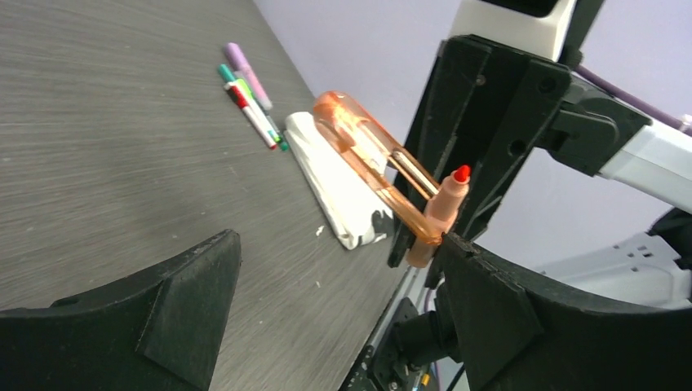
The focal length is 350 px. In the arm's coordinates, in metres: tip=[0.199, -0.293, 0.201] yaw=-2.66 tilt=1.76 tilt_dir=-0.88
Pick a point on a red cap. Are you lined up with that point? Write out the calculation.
Red cap: at (462, 173)
Where the gripper would land if it went straight down: (121, 389)
Error right in the picture ≈ 0.012 m
Error up in the picture ≈ 0.007 m
Picture right, in the arm's axes = (cos(yaw), sin(yaw)) = (cos(-2.66), sin(-2.66)) = (-0.886, -0.463)
Picture up, in the arm's axes = (-sin(yaw), cos(yaw)) = (0.463, -0.886)
Move = error right · picture right + error up · picture up = 0.012 · (-0.886, -0.463) + 0.007 · (0.463, -0.886) = (-0.007, -0.012) m
Goal = tip + move = (0.199, -0.293) + (-0.007, -0.012) = (0.192, -0.305) m
Length of the move = √((-0.007)² + (-0.012)²) = 0.014 m
Lined up (within 0.02 m)? 0.014 < 0.02, so yes
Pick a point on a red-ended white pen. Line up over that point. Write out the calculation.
Red-ended white pen: at (232, 87)
Where the gripper would land if it went straight down: (121, 389)
Error right in the picture ≈ -0.068 m (as if seen from straight overhead; perspective puts the point's pixel right of the landing spot)
Error up in the picture ≈ 0.379 m
Picture right, in the arm's axes = (cos(yaw), sin(yaw)) = (cos(-2.66), sin(-2.66)) = (-0.886, -0.463)
Picture up, in the arm's axes = (-sin(yaw), cos(yaw)) = (0.463, -0.886)
Move = error right · picture right + error up · picture up = -0.068 · (-0.886, -0.463) + 0.379 · (0.463, -0.886) = (0.236, -0.304) m
Goal = tip + move = (0.199, -0.293) + (0.236, -0.304) = (0.435, -0.597) m
Length of the move = √(0.236² + (-0.304)²) = 0.385 m
Already lined up (within 0.02 m)? 0.385 ≥ 0.02, so no
